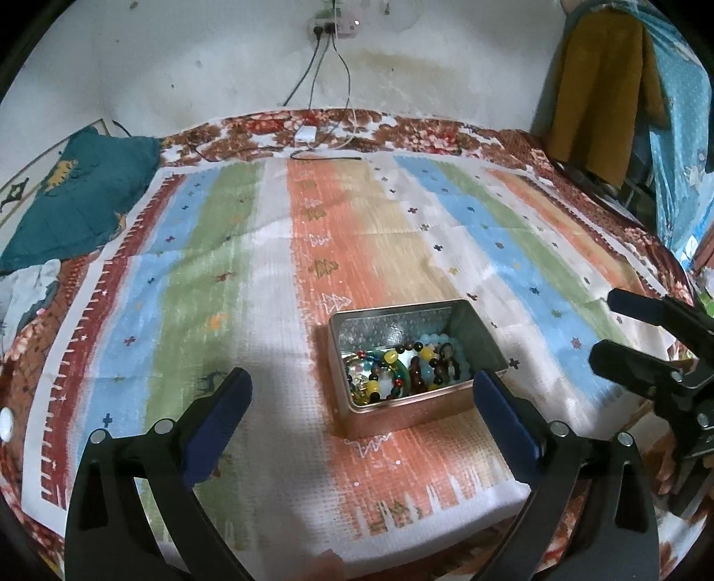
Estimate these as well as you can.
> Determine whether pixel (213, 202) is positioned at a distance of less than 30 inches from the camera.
Yes.
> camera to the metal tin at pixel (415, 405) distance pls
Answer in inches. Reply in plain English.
The metal tin at pixel (415, 405) is at a depth of 7 inches.
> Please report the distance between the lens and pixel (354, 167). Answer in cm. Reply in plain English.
In camera coordinates, pixel (354, 167) has a depth of 66 centimetres.
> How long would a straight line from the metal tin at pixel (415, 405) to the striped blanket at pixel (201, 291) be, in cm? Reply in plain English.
The striped blanket at pixel (201, 291) lies at a distance from the metal tin at pixel (415, 405) of about 30 centimetres.
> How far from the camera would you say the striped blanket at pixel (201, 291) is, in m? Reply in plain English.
Relative to the camera, the striped blanket at pixel (201, 291) sits at a depth of 0.32 metres.
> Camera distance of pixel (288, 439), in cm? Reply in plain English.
The z-distance from the camera to pixel (288, 439) is 21 centimetres.
